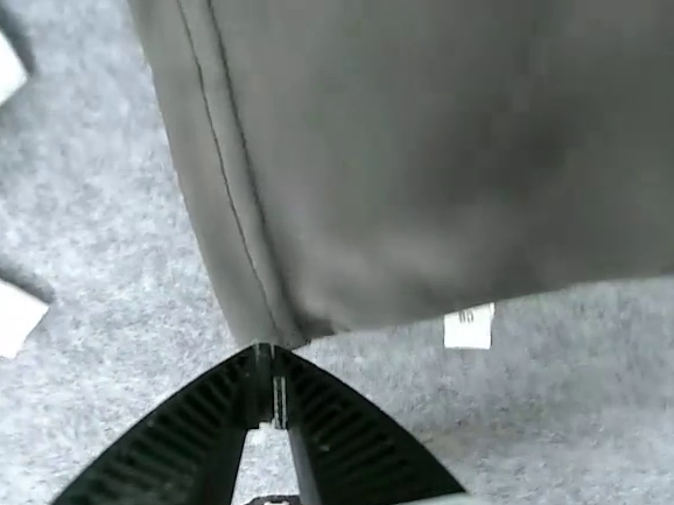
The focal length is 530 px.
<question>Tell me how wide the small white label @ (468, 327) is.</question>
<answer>I'd estimate 17 millimeters.</answer>
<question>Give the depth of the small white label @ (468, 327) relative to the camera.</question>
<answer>Looks like 187 millimeters.</answer>
